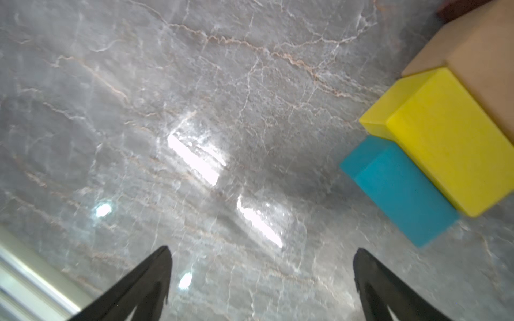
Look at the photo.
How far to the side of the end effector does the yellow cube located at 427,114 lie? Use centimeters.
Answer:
From here, 6.9 centimeters to the right.
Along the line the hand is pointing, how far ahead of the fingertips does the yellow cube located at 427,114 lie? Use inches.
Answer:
About 0.5 inches.
